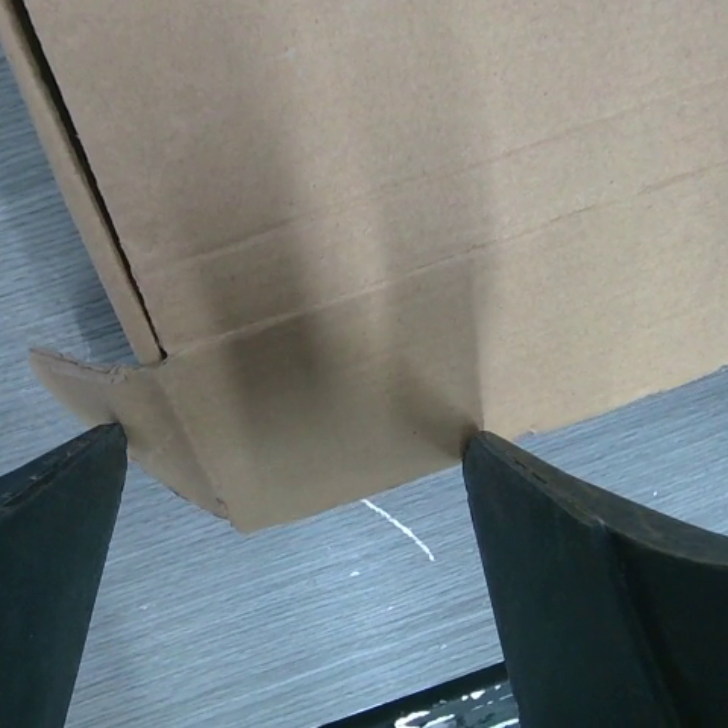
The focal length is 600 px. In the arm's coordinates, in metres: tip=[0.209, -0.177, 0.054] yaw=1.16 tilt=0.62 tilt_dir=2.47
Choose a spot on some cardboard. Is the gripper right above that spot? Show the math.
Cardboard: at (385, 228)
Going straight down, the gripper lands at: (289, 434)
Offset right in the picture ≈ 0.016 m
Offset up in the picture ≈ 0.052 m
Picture right, in the arm's axes = (cos(yaw), sin(yaw)) = (cos(1.16), sin(1.16)) = (0.399, 0.917)
Picture up, in the arm's axes = (-sin(yaw), cos(yaw)) = (-0.917, 0.399)
Move = offset right × picture right + offset up × picture up = 0.016 × (0.399, 0.917) + 0.052 × (-0.917, 0.399) = (-0.041, 0.035) m
Goal = tip + move = (0.209, -0.177) + (-0.041, 0.035) = (0.168, -0.142) m
Length of the move = √((-0.041)² + 0.035²) = 0.054 m
Lined up (within 0.02 m)? 0.054 ≥ 0.02, so no
